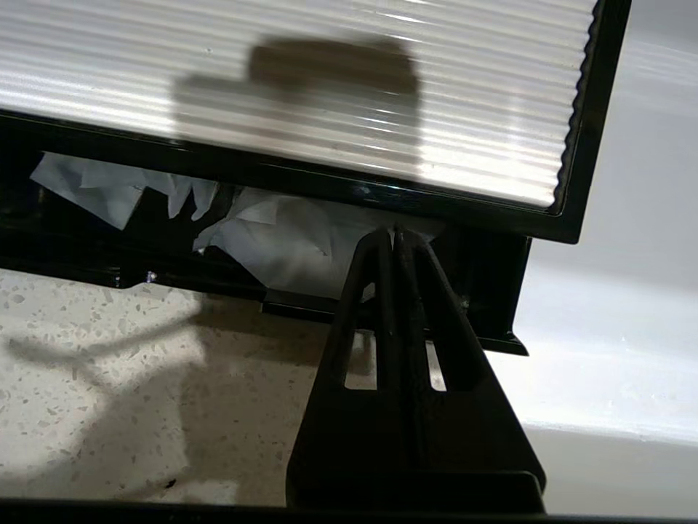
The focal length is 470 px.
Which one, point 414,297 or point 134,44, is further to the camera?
point 134,44

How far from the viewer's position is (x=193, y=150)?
0.132 metres

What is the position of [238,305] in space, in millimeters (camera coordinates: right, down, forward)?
(-49, 19, 205)

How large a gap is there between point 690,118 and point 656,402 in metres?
0.203

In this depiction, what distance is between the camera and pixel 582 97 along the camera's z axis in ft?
0.442

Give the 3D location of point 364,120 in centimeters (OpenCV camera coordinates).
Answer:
(0.4, -4.0, 13.5)

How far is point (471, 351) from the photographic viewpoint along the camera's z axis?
91 millimetres

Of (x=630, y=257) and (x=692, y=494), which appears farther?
(x=630, y=257)

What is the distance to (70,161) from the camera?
0.588 ft

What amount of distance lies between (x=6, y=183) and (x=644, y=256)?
38.1 cm

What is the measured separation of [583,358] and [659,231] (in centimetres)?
10.7

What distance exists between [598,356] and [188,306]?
0.287m

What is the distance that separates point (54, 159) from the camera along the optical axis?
18.0 centimetres

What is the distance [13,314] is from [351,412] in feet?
0.632

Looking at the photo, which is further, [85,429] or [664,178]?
[664,178]

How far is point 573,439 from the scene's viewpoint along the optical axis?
32.2 cm

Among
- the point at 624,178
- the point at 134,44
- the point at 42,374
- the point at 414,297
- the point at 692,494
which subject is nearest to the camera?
the point at 414,297

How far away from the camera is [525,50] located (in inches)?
5.35

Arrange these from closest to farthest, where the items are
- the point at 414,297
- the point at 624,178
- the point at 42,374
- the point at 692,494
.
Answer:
1. the point at 414,297
2. the point at 42,374
3. the point at 692,494
4. the point at 624,178

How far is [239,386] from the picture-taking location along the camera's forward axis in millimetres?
208

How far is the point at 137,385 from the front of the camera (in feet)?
0.679

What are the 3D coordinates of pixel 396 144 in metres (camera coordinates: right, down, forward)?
(0.014, -0.034, 0.136)

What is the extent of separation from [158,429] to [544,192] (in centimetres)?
18.6
